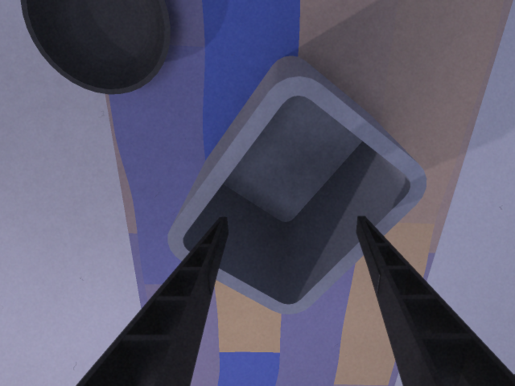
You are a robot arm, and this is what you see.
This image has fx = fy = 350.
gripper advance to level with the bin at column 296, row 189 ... 9.4 centimeters
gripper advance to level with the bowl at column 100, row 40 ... 9.0 centimeters
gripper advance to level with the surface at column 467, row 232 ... 10.1 centimeters
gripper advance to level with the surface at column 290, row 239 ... 7.0 centimeters
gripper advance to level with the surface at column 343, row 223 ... 3.3 centimeters
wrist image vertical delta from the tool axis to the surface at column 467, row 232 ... 6.8 centimeters down
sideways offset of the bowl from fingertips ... 11.3 centimeters to the left
